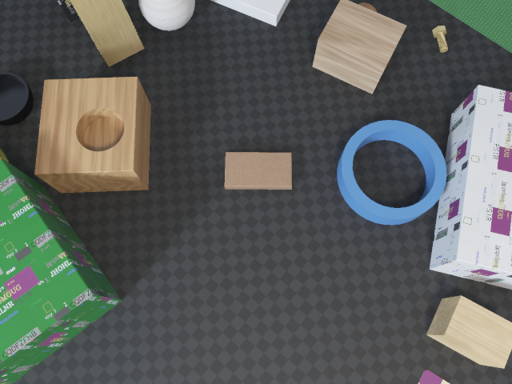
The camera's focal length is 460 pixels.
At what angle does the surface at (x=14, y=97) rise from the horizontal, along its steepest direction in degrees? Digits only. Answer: 0
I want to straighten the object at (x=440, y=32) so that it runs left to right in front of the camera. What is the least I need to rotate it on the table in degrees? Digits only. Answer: 84
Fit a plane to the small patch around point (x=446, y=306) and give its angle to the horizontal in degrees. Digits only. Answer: 90
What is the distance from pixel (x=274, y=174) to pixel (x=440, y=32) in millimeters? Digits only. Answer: 235
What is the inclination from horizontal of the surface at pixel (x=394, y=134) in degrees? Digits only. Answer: 90
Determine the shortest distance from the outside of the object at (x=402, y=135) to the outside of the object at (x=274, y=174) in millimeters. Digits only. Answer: 44
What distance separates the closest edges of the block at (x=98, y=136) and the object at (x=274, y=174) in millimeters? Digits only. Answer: 74
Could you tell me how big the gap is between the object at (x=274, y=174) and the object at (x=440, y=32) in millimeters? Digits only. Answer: 194
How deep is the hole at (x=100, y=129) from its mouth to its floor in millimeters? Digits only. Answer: 19
